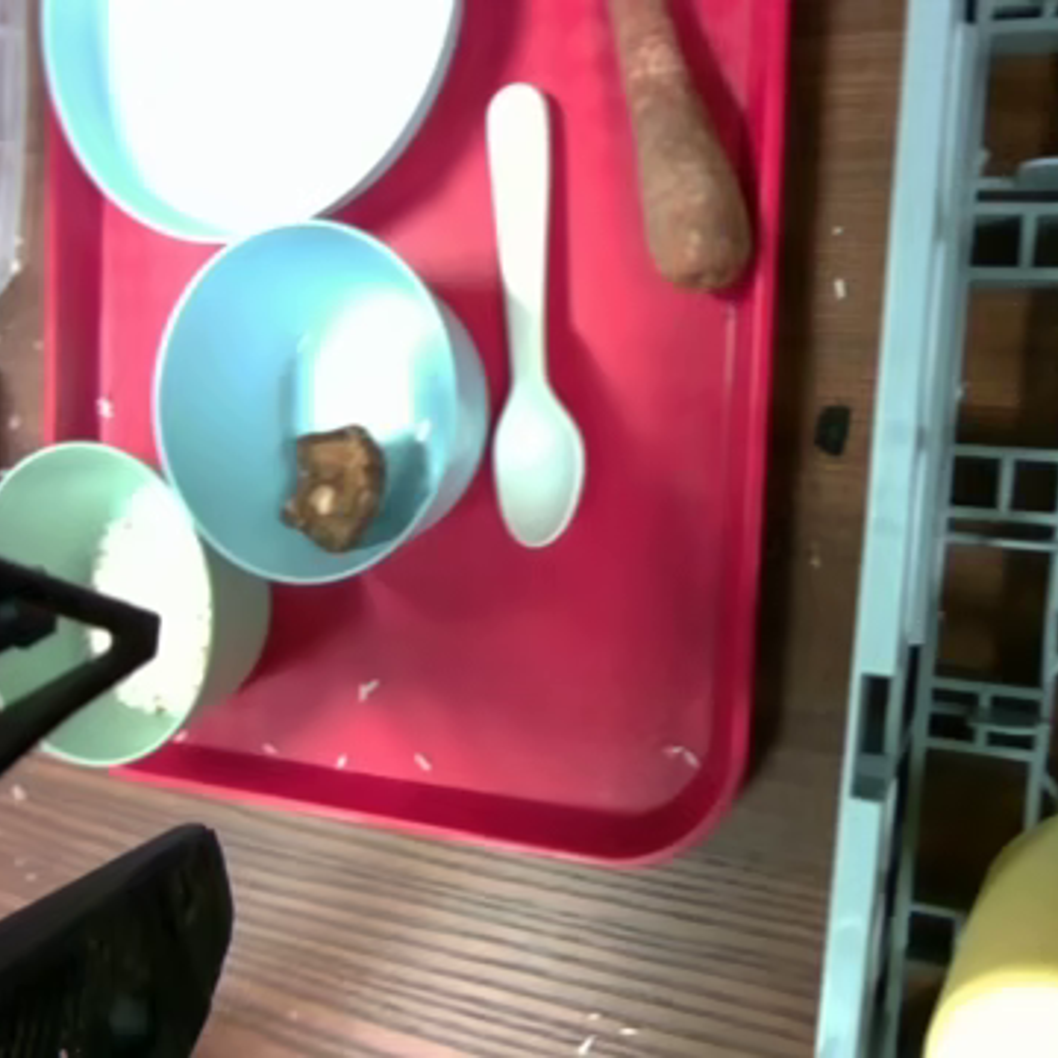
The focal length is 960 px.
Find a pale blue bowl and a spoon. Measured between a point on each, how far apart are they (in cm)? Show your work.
Pale blue bowl: pixel (315, 342), depth ≈ 35.1 cm
Spoon: pixel (539, 456), depth ≈ 33.3 cm
Difference across the image ≈ 9.6 cm
Depth difference = 35.1 - 33.3 = 1.8 cm
Total distance = √(difference across the image² + depth difference²) = √(9.6² + 1.8²) = 9.8 cm
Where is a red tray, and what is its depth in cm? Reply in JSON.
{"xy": [492, 700], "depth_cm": 34.9}
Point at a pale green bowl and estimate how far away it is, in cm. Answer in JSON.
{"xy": [74, 483], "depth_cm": 36.3}
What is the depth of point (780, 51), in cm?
29.3
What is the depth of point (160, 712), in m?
0.376
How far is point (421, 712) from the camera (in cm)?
35.8
